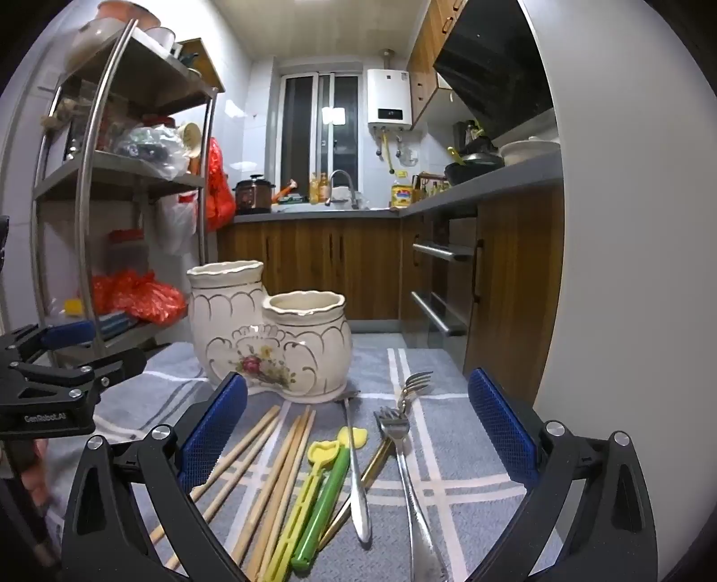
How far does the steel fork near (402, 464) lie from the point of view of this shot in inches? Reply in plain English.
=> The steel fork near (402, 464) sits 6.8 in from the camera.
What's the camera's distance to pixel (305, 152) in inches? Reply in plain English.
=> The estimated depth of pixel (305, 152) from the camera is 84.1 in.
